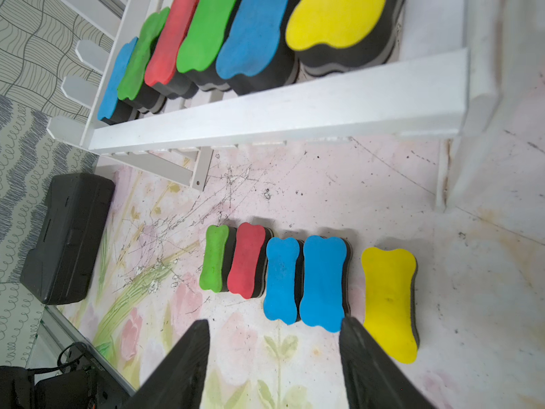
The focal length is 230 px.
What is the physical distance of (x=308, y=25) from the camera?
0.088 m

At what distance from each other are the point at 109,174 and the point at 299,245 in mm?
509

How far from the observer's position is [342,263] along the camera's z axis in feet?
0.625

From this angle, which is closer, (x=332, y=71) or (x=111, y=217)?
(x=332, y=71)

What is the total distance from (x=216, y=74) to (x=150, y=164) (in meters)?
0.184

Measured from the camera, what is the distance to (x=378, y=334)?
0.166m

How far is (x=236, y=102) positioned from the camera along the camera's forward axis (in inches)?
4.51

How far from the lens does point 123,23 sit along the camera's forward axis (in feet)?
0.749

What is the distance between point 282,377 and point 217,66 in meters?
0.241

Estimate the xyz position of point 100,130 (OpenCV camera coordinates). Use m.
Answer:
(-0.157, -0.063, 0.208)

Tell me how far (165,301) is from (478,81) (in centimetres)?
37.4

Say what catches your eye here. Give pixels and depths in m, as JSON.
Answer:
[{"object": "black plastic case", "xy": [68, 237], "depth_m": 0.422}, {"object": "yellow-topped eraser", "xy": [388, 300], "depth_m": 0.167}]

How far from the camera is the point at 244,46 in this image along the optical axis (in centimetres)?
10.5

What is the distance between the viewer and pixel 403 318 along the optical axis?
160 mm

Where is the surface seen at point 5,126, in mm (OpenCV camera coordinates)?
(-558, -152, 473)

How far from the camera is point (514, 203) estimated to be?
15.7 cm

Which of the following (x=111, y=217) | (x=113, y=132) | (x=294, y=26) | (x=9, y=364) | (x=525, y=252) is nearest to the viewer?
(x=294, y=26)

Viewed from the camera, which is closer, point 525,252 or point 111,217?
point 525,252
